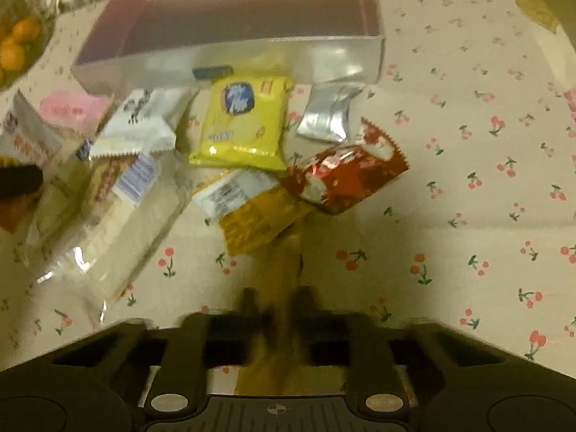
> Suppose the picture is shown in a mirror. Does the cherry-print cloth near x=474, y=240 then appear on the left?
Yes
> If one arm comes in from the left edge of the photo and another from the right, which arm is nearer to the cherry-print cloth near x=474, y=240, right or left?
Right
